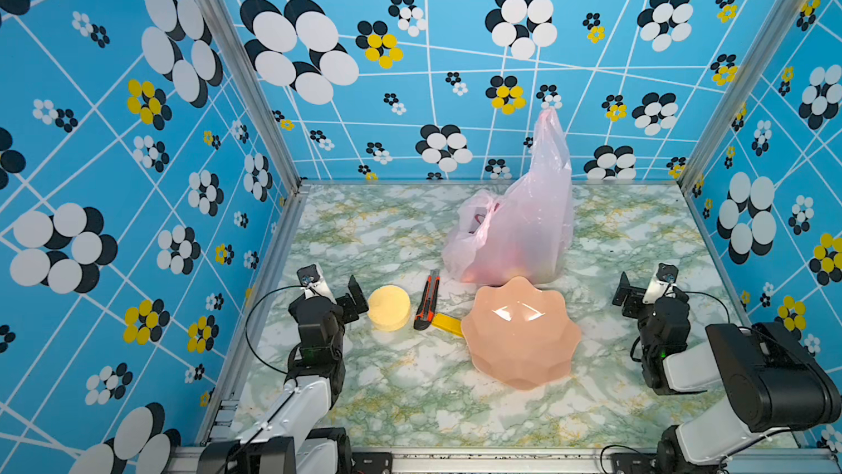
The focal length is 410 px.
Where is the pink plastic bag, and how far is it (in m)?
(519, 231), 0.901 m
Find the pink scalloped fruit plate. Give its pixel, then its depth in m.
(518, 333), 0.927 m
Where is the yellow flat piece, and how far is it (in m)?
(444, 322), 0.938 m
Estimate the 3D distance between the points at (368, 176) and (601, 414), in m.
0.890
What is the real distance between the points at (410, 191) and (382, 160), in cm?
12.5
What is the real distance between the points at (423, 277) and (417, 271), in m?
0.022
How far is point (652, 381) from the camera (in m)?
0.710
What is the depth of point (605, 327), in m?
0.944
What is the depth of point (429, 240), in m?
1.096
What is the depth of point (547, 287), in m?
1.002
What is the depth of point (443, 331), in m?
0.928
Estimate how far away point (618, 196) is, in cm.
119.4
